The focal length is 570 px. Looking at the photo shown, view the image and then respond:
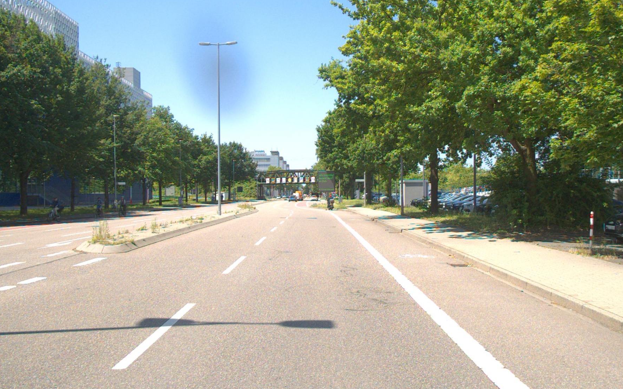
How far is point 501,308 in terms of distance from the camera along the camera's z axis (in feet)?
25.7

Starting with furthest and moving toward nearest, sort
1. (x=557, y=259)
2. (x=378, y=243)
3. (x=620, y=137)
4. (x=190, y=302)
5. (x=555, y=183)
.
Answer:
(x=555, y=183), (x=378, y=243), (x=557, y=259), (x=620, y=137), (x=190, y=302)

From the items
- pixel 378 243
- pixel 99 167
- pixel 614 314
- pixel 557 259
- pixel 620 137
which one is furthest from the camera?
pixel 99 167

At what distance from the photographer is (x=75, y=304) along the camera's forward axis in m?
7.91

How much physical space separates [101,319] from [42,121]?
47960mm

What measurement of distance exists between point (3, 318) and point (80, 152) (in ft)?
158

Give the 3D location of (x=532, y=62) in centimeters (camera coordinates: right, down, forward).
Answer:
(603, -344, 1529)

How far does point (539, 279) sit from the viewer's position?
31.7ft

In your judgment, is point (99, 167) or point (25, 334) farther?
point (99, 167)

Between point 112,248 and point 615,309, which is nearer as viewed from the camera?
point 615,309

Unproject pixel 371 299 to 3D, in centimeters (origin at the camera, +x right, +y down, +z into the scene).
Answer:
(89, 150, 844)

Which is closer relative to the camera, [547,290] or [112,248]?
[547,290]

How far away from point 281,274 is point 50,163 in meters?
45.5

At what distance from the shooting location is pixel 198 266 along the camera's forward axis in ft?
38.9

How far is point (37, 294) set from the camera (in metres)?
8.64

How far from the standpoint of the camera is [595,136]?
1124cm

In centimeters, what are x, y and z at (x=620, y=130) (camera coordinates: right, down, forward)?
(600, -118, 1089)

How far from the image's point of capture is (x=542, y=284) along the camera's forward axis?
929cm

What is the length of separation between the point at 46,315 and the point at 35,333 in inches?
41.0

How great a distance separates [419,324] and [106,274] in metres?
6.48

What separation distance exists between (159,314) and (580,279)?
6.84 meters

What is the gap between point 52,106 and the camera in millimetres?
50310

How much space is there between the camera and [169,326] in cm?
661
